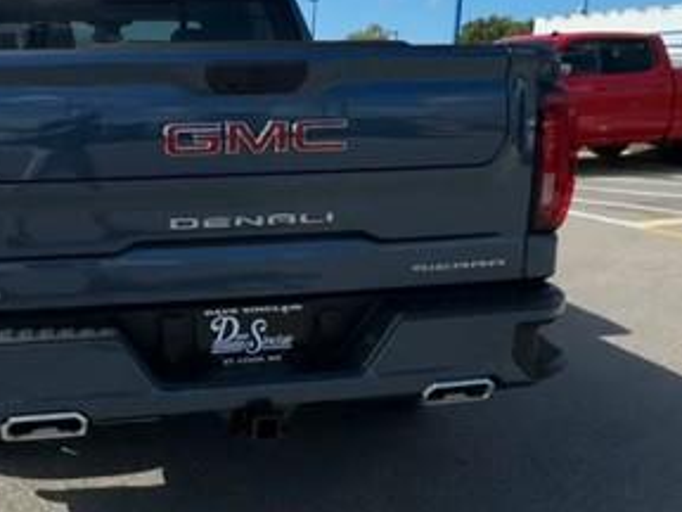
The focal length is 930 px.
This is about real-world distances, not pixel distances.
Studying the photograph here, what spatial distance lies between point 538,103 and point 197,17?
6.85 ft

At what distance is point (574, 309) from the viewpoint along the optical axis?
20.1 ft

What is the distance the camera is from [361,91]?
9.38ft

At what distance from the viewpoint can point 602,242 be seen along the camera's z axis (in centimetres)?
839

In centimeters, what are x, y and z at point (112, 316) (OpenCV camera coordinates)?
(-69, 18, 275)

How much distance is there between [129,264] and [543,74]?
148cm

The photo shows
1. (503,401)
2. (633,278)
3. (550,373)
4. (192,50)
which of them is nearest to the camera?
(192,50)

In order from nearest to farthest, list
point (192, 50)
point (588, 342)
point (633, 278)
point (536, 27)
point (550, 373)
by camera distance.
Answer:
point (192, 50)
point (550, 373)
point (588, 342)
point (633, 278)
point (536, 27)

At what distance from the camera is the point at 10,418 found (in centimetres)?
261

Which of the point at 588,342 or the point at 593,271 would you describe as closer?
the point at 588,342

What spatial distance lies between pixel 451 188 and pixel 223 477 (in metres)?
1.47

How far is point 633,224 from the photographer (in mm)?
9466

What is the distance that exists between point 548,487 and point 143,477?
60.5 inches

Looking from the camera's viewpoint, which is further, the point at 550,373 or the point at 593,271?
the point at 593,271

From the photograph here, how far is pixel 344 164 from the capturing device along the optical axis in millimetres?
2875

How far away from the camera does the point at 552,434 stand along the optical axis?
4.14 metres

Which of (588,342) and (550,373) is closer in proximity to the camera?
(550,373)

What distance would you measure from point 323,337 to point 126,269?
70 centimetres

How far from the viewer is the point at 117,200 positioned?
8.77 feet

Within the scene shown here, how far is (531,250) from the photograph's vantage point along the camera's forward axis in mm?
3162

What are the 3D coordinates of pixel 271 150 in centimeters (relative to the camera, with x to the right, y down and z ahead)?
(-21, -32, 279)

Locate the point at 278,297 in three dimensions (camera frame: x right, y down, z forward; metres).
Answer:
(-0.20, 0.13, 2.92)

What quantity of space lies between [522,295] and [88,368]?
1.43 metres
